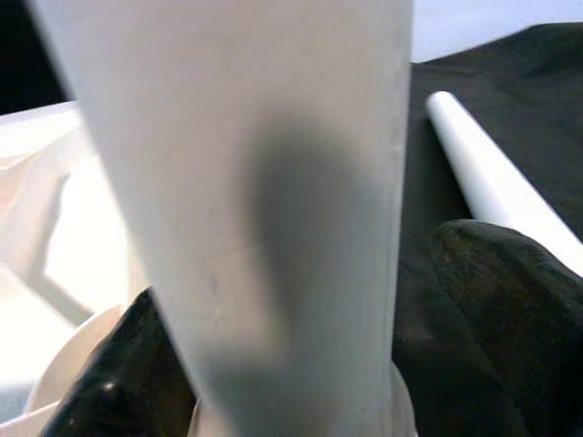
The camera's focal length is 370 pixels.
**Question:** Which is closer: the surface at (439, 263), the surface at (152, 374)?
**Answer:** the surface at (152, 374)

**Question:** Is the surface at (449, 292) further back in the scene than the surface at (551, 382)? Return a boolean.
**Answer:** true

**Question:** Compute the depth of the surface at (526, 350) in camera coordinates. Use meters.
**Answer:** around 0.067 m

